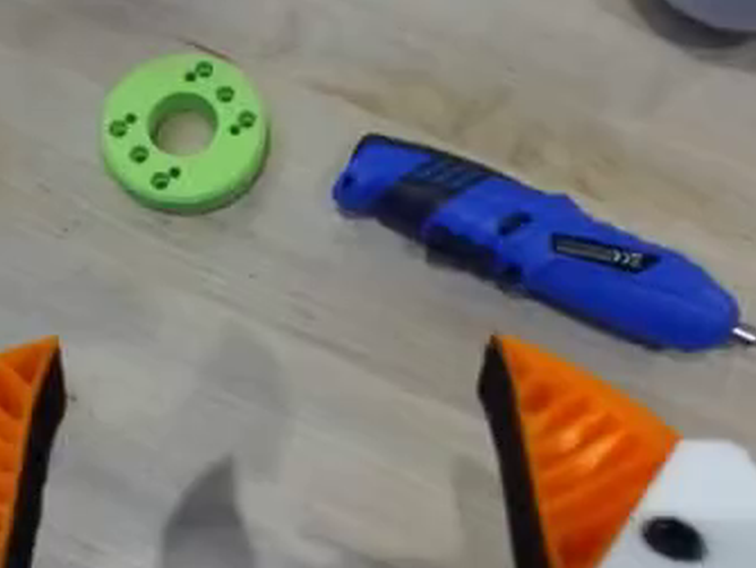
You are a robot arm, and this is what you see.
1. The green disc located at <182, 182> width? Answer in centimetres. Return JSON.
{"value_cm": 9.0}
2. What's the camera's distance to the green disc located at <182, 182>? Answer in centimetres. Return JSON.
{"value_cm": 43.6}
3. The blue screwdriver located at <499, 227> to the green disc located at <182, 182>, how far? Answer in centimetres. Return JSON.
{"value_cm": 16.3}
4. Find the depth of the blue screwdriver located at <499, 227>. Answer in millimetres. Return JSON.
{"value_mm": 407}
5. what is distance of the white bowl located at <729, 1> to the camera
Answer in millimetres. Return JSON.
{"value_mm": 424}
